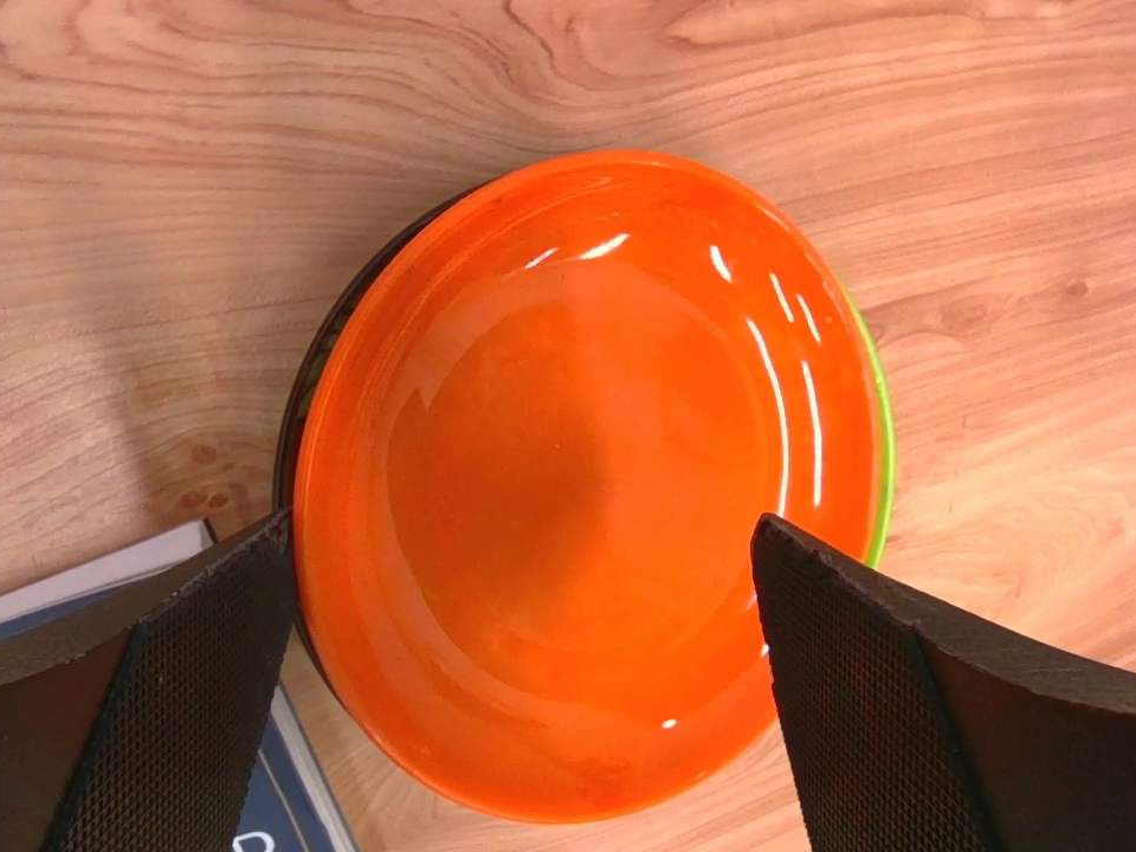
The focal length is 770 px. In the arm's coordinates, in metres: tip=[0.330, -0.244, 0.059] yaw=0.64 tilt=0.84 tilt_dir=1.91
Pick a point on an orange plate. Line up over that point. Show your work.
Orange plate: at (579, 481)
Where the gripper would land: (484, 503)
Error right in the picture ≈ 0.024 m
Error up in the picture ≈ 0.004 m
Picture right, in the arm's axes = (cos(yaw), sin(yaw)) = (cos(0.64), sin(0.64)) = (0.802, 0.597)
Picture up, in the arm's axes = (-sin(yaw), cos(yaw)) = (-0.597, 0.802)
Move = error right × picture right + error up × picture up = 0.024 × (0.802, 0.597) + 0.004 × (-0.597, 0.802) = (0.017, 0.018) m
New position = tip + move = (0.330, -0.244) + (0.017, 0.018) = (0.347, -0.226) m
Length of the move = √(0.017² + 0.018²) = 0.025 m
Lined up already (within 0.02 m)? 0.025 ≥ 0.02, so no
